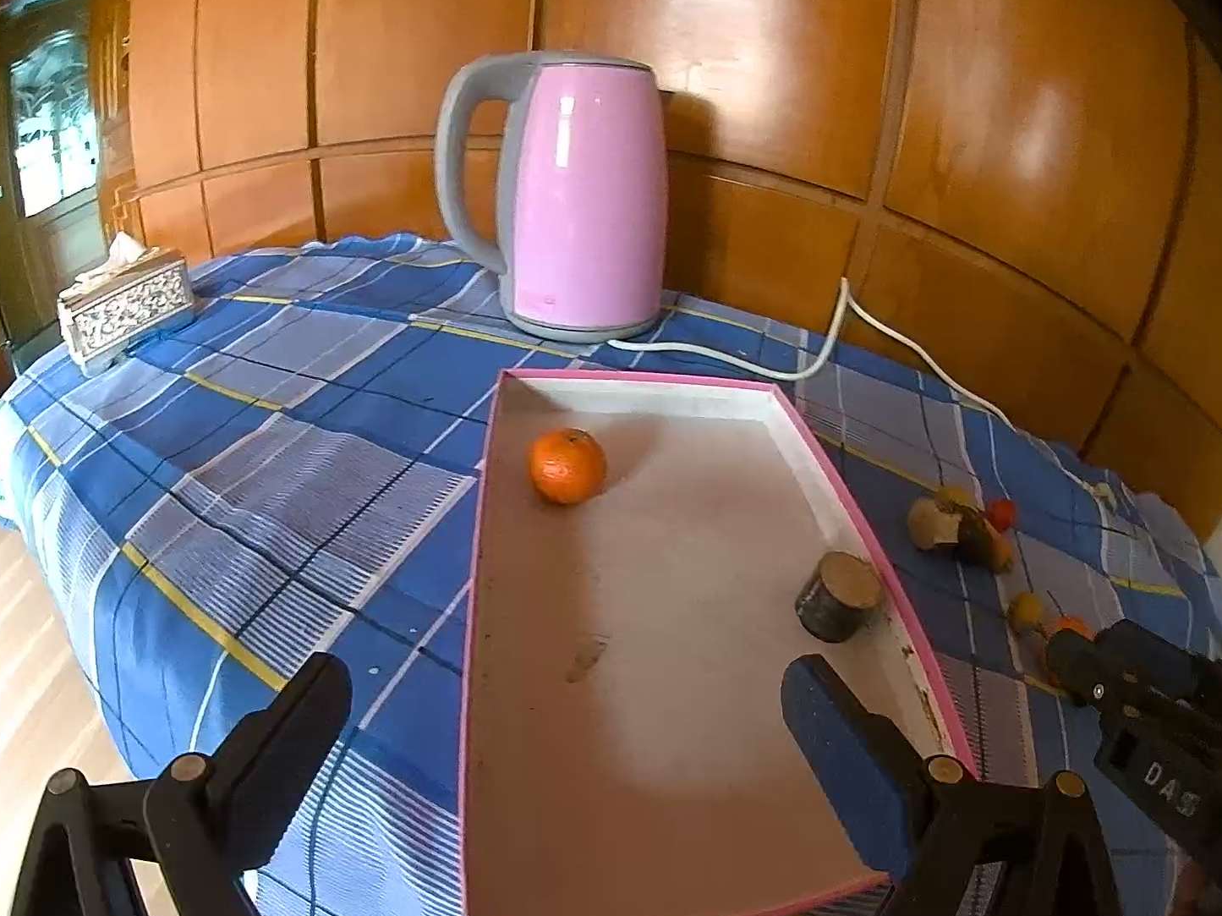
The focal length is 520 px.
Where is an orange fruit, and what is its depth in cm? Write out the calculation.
Pixel: (567, 465)
Edges: (528, 466), (605, 466)
Apparent span = 605 - 528 = 77 px
Physical span ≈ 3.8 cm
Distance from the camera = focal length · physical span / apparent span = 520 · 3.8 / 77 = 25.7 cm
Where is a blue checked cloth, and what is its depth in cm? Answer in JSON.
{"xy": [256, 496], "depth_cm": 26.7}
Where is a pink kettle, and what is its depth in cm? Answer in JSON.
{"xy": [580, 213], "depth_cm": 35.1}
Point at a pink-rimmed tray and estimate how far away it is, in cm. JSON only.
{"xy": [642, 793], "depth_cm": 16.4}
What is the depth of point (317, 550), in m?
0.240
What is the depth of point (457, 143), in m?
0.315
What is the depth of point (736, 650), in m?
0.210
